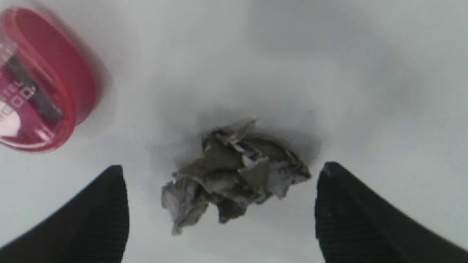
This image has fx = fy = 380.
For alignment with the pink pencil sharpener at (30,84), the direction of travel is left.
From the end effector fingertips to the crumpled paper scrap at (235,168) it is 0.2 inches.
